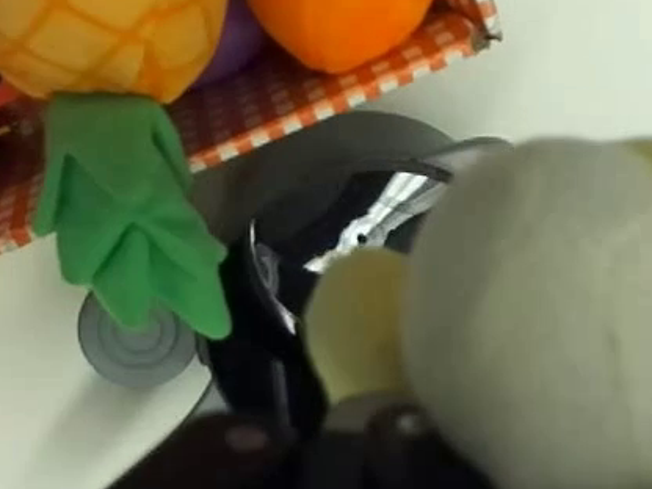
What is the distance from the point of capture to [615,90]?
45.7 centimetres

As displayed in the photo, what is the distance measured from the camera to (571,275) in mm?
127

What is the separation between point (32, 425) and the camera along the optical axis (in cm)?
47.3

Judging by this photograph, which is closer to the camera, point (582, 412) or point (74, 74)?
point (582, 412)

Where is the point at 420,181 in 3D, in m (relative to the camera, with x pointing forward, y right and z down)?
(0.361, 0.029, -0.020)

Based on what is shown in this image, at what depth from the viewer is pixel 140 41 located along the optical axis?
295 millimetres

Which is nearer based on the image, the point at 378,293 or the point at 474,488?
the point at 474,488

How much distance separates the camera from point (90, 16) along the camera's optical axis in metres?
0.289

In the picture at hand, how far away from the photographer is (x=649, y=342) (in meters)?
0.125

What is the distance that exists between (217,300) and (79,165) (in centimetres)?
5.8

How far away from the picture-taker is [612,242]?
0.129m

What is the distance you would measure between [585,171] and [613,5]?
334 millimetres

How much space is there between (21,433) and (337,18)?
235 millimetres

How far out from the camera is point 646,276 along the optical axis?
12.8 cm

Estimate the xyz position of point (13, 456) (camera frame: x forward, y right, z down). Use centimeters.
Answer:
(47.6, -13.0, 8.8)

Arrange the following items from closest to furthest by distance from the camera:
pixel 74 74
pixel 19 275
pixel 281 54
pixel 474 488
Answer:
pixel 474 488 → pixel 74 74 → pixel 281 54 → pixel 19 275

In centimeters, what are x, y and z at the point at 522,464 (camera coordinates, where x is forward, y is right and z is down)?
(12.4, 2.1, 2.4)

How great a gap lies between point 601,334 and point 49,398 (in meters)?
0.378

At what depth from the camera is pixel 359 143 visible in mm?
429

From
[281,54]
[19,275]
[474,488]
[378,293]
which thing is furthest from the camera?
[19,275]

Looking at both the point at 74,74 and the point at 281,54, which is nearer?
the point at 74,74

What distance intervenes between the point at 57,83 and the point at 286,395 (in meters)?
0.136

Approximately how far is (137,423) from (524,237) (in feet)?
1.208
